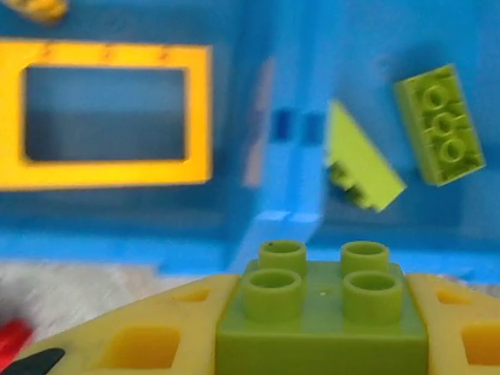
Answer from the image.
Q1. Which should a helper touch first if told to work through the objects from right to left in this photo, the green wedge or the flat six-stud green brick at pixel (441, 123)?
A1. the flat six-stud green brick

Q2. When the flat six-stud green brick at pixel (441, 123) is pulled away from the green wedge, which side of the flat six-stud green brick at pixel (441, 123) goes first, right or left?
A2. right

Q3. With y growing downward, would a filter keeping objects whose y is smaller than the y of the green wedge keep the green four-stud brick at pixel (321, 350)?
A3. no

